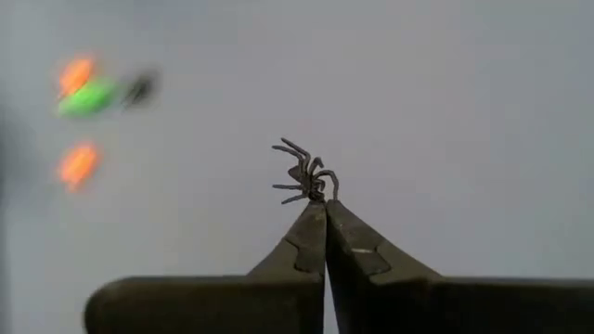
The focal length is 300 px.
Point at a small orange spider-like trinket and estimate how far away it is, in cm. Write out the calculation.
Location: (79, 162)
Edges: (63, 180), (94, 147)
Size in the image = √((94 − 63)² + (180 − 147)²) = 45 px
True size ≈ 3.7 cm
Depth = focal length × true size / size in the image = 300 × 3.7 / 45 = 24.7 cm
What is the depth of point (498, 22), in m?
0.21
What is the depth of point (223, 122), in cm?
22.9
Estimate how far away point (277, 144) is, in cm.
22.0
